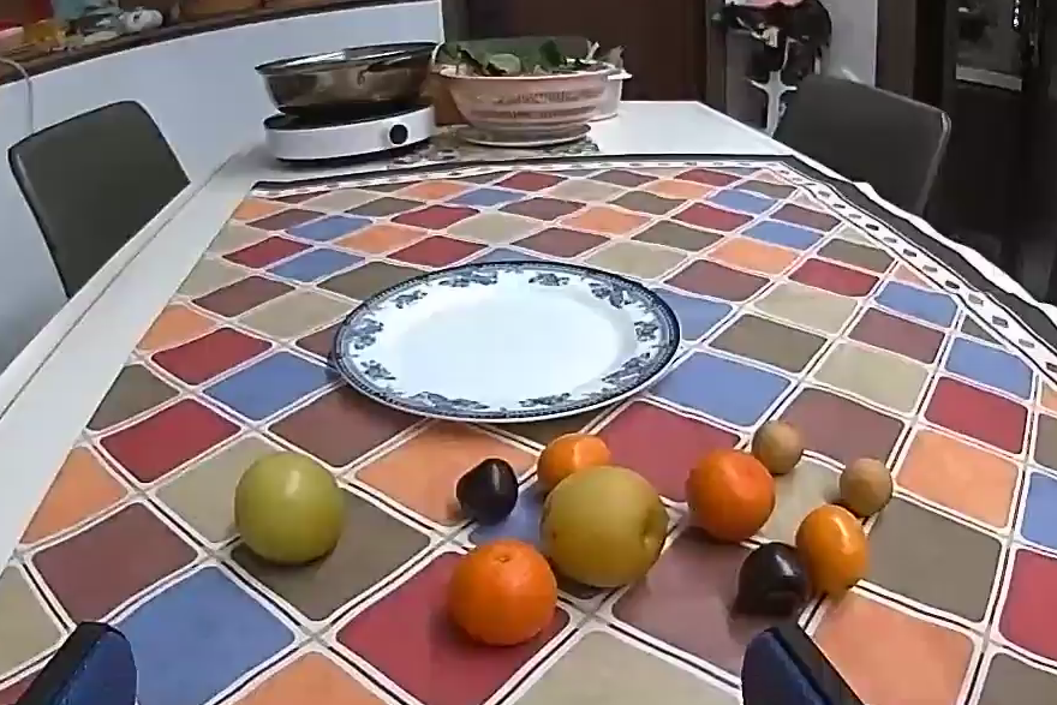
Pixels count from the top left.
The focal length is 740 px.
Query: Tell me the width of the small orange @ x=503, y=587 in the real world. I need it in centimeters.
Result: Something like 4.0 centimeters.
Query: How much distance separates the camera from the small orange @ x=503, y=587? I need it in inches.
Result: Maybe 10.2 inches.
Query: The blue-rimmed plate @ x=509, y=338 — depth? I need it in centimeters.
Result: Around 48.1 centimeters.
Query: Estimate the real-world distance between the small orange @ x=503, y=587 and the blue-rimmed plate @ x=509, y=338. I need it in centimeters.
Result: Estimated: 24.9 centimeters.
